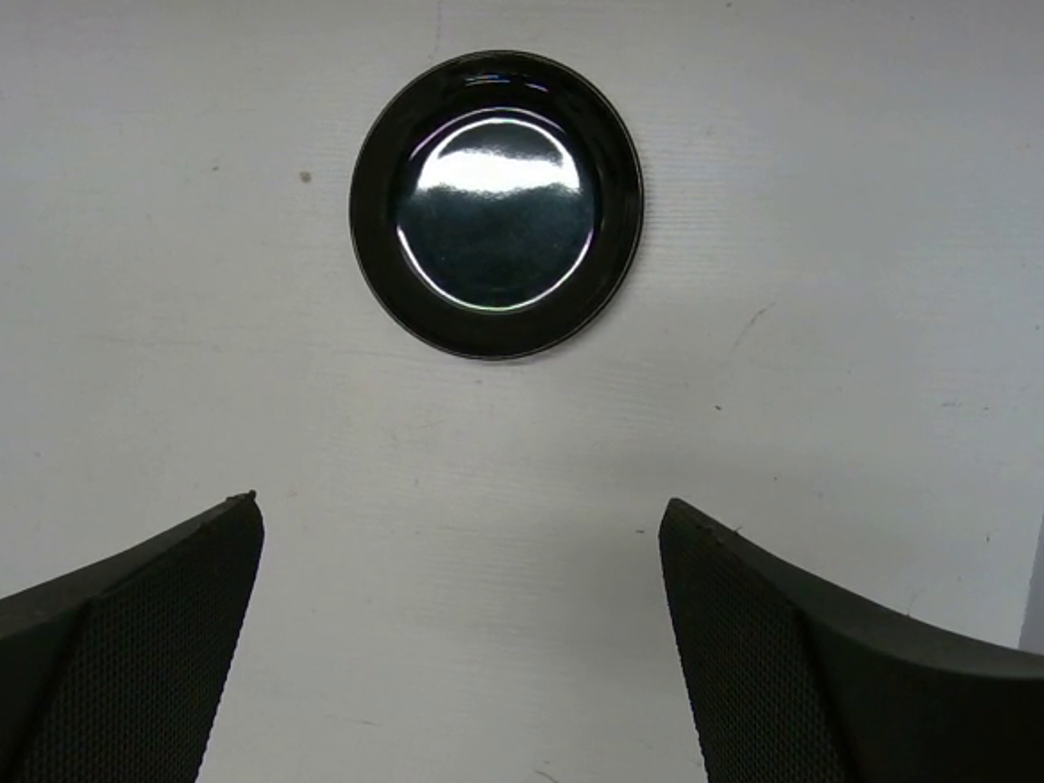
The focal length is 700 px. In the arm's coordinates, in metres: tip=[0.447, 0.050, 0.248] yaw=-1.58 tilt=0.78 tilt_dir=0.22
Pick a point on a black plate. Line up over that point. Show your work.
Black plate: at (497, 192)
Spot straight below the gripper: (570, 409)
Error right in the picture ~ -0.039 m
Error up in the picture ~ 0.111 m
Picture right, in the arm's axes = (cos(yaw), sin(yaw)) = (cos(-1.58), sin(-1.58)) = (-0.009, -1.000)
Picture up, in the arm's axes = (-sin(yaw), cos(yaw)) = (1.000, -0.009)
Move = error right * picture right + error up * picture up = -0.039 * (-0.009, -1.000) + 0.111 * (1.000, -0.009) = (0.111, 0.038) m
Target = tip + move = (0.447, 0.050) + (0.111, 0.038) = (0.558, 0.088) m
Distance to move = sqrt(0.111**2 + 0.038**2) = 0.117 m
Lined up before moving (within 0.02 m)? 0.117 >= 0.02, so no
